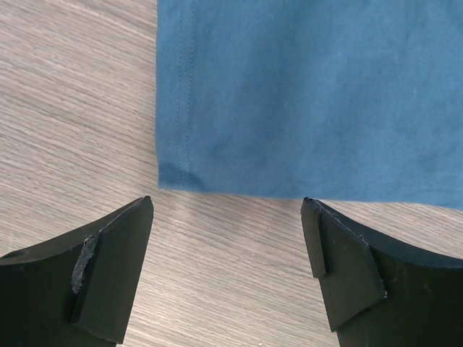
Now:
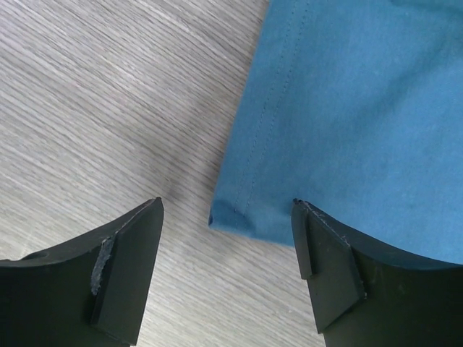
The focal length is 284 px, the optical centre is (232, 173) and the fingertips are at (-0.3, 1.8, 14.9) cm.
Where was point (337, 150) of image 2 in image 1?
[254, 95]
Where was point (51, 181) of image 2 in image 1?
[18, 173]
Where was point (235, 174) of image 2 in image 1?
[168, 135]
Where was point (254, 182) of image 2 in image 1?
[187, 140]
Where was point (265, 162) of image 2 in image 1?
[192, 120]
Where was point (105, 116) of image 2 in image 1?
[48, 106]
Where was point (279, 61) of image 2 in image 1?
[180, 26]
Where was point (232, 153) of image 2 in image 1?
[161, 117]
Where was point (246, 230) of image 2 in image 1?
[193, 186]
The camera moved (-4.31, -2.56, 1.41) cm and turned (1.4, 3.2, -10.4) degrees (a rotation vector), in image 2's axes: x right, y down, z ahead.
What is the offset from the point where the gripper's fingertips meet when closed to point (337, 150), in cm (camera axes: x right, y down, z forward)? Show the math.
Match in image 1: (254, 95)
Lens distortion: small
Corrected for the turn = (254, 95) rotated by (-1.4, -3.2, 10.4) degrees = (251, 106)
Parallax in x = 251 - 337 = -86 px
Pixels from centre = 251 - 232 = 19 px
Depth = (focal length * move right - pixels from centre * move ahead) / parallax = (284 * (-4.31) - 19 * 1.41) / (-86) = (-1224.04 - 26.79) / (-86) = -1250.83 / (-86) = 14.5 cm
Right of the camera = (x - centre x) * depth / focal length = (337 - 232) * 14.5 / 284 = 5.4 cm
Down from the camera = (y - centre y) * depth / focal length = (150 - 173) * 14.5 / 284 = -1.2 cm
Offset = (right, down, depth) - fingertips = (5.4, -1.2, 14.5) - (-0.3, 1.8, 14.9) = (5.7, -3.0, -0.4) cm
If I closed now, would that point be between the fingertips? no
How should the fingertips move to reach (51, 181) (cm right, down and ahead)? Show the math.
Match in image 1: (18, 173)
Lens distortion: small
Corrected for the turn = (18, 173) rotated by (-1.4, -3.2, 10.4) degrees = (-4, 138)
Parallax in x = -4 - 51 = -55 px
Pixels from centre = -4 - 232 = -236 px
Depth = (focal length * move right - pixels from centre * move ahead) / parallax = (284 * (-4.31) - (-236) * 1.41) / (-55) = (-1224.04 - (-332.76)) / (-55) = -891.28 / (-55) = 16.2 cm
Right of the camera = (x - centre x) * depth / focal length = (51 - 232) * 16.2 / 284 = -10.3 cm
Down from the camera = (y - centre y) * depth / focal length = (181 - 173) * 16.2 / 284 = 0.5 cm
Offset = (right, down, depth) - fingertips = (-10.3, 0.5, 16.2) - (-0.3, 1.8, 14.9) = (-10.0, -1.3, 1.3) cm
If I closed now, would that point be between the fingertips? no
